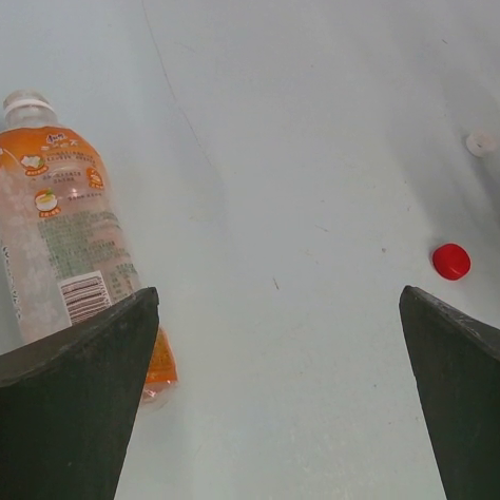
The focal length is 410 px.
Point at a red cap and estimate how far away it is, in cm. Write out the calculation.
Location: (450, 257)
Edge pixels: (438, 248), (465, 275)
Span in pixels = sqrt((465 - 438)^2 + (275 - 248)^2) = 38 px
Physical span: about 3.2 cm
Depth = focal length * physical span / span in pixels = 410 * 3.2 / 38 = 34.5 cm
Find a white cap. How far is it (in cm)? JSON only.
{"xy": [21, 98], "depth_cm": 26.6}
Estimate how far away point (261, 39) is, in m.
0.43
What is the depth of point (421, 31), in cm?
53.4
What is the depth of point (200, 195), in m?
0.32
